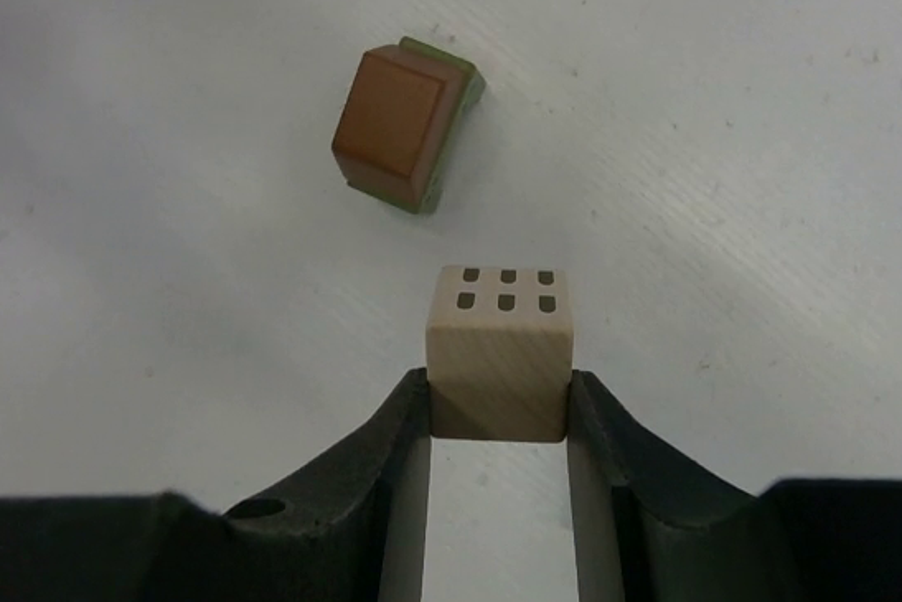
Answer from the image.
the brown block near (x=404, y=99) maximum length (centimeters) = 5
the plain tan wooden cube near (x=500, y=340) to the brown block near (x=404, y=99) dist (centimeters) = 12
